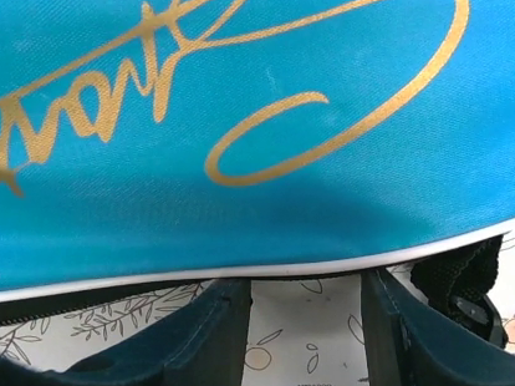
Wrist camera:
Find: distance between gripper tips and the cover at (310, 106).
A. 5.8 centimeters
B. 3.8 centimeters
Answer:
A
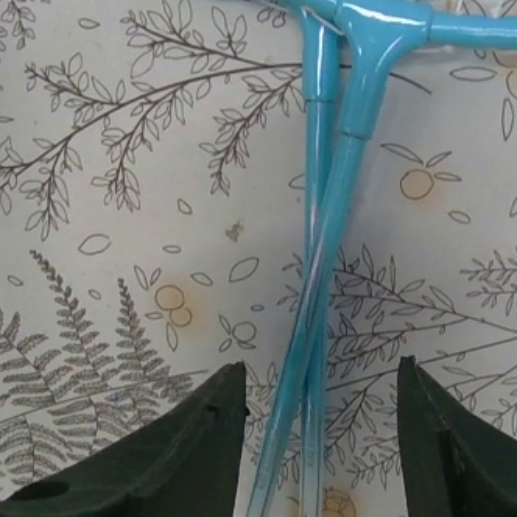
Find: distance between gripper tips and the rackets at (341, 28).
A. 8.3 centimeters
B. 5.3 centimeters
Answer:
A
